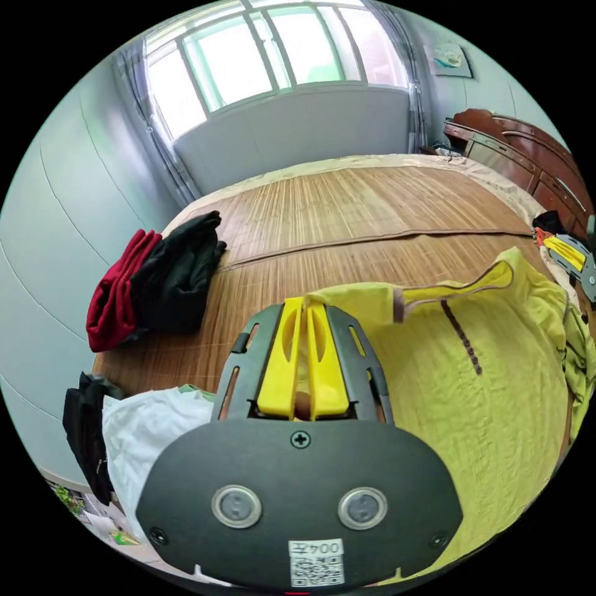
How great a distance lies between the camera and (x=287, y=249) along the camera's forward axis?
0.503 meters

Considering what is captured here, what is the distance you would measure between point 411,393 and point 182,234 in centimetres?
60.7

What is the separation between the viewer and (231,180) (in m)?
1.814

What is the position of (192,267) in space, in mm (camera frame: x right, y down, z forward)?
(-265, -87, 373)

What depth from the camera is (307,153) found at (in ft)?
5.305

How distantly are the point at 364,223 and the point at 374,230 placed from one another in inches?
1.94

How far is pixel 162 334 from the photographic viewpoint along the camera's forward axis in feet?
1.424

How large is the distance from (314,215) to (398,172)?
705 mm

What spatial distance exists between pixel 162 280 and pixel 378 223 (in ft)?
2.049

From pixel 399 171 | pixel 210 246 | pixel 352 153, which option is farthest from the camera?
pixel 352 153

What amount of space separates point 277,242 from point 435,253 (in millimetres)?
474

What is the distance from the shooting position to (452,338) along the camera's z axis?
25.7 centimetres

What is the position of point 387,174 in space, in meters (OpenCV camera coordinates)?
(0.491, -0.730, 0.759)

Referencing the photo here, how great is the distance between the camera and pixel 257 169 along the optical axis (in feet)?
5.713

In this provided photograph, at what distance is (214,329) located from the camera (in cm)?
39.9

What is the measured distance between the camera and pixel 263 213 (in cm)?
70.5

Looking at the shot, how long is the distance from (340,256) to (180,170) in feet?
8.041

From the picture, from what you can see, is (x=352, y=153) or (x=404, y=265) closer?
(x=404, y=265)

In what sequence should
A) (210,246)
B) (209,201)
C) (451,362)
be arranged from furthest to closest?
(209,201), (210,246), (451,362)

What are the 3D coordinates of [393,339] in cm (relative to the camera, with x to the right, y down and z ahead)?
(16.8, 6.7, 29.0)

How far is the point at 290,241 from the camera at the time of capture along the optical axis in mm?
524

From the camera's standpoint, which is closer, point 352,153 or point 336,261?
point 336,261

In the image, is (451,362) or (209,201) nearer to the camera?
(451,362)
